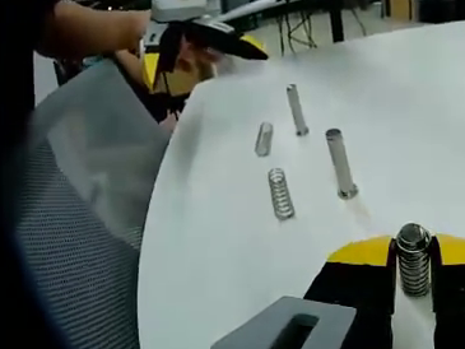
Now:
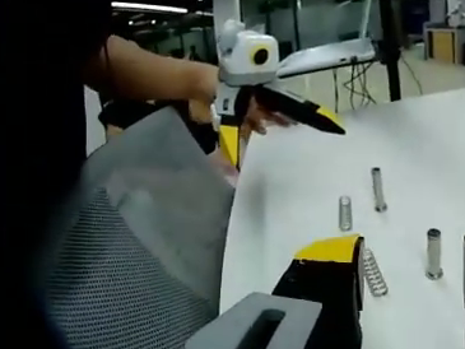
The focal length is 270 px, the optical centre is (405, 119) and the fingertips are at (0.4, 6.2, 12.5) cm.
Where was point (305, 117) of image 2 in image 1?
[232, 48]
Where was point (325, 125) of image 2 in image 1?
[251, 53]
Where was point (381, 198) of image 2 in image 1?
[302, 120]
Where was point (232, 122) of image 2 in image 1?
[155, 51]
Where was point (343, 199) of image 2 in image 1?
[264, 125]
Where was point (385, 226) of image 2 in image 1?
[304, 148]
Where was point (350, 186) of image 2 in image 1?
[280, 118]
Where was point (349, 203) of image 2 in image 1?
[271, 130]
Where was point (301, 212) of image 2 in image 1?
[227, 143]
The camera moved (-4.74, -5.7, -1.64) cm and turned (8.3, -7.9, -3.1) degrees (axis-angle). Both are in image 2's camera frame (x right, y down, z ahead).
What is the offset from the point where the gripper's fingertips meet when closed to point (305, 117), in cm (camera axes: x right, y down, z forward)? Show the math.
Match in image 1: (232, 48)
Lens distortion: too large to triangulate
Estimated depth: about 34.0 cm
Right of the camera: about -13.3 cm
Down from the camera: about -0.2 cm
From the fingertips = (right, down, depth) - fingertips = (-13.3, -0.2, 34.0) - (0.4, 6.2, 12.5) = (-13.7, -6.4, 21.5) cm
Is that point where the fingertips would close? no
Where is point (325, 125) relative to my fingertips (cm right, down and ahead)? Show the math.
Match in image 1: (251, 53)
Lens distortion: too large to triangulate
Estimated depth: about 34.7 cm
Right of the camera: about -10.6 cm
Down from the camera: about 0.8 cm
From the fingertips = (right, down, depth) - fingertips = (-10.6, 0.8, 34.7) - (0.4, 6.2, 12.5) = (-11.0, -5.4, 22.2) cm
Is that point where the fingertips would close? no
